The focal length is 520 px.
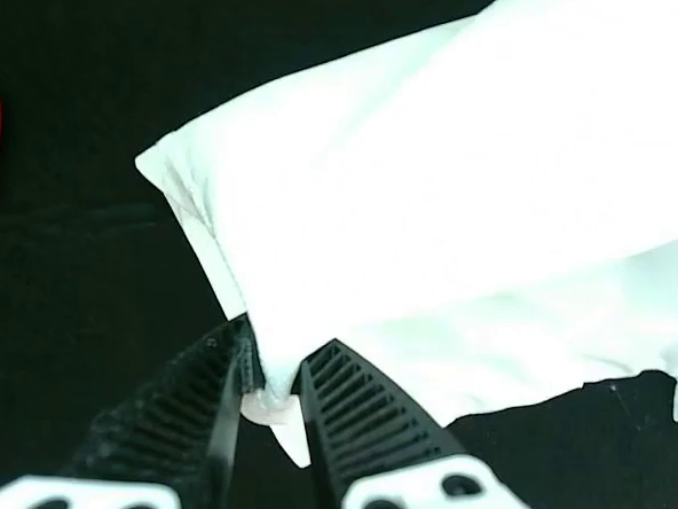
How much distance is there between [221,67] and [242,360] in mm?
116

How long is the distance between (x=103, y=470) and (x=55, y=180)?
0.154 m

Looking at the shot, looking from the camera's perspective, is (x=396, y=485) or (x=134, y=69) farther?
(x=134, y=69)

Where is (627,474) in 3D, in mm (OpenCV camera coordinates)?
(130, 99, 242)

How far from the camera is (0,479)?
24.2 centimetres

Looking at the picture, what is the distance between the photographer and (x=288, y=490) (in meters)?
0.250

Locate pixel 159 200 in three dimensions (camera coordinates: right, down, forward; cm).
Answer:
(-7.0, -2.1, 20.1)

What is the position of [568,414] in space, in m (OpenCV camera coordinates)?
(0.101, 0.070, 0.235)

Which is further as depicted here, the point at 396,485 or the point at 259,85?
the point at 259,85

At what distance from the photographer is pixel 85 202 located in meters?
0.201

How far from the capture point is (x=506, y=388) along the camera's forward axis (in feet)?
0.689

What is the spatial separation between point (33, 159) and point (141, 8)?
0.071 m

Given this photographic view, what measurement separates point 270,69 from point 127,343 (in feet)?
0.420

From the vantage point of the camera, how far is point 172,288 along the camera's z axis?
0.697 feet

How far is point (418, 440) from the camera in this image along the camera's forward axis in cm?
8.8

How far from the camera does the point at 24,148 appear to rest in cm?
19.4

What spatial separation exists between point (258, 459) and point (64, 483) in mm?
182

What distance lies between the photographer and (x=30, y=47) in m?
0.183

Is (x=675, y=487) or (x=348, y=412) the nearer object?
(x=348, y=412)

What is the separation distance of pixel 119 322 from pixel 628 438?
8.99 inches

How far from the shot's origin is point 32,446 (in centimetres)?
23.6
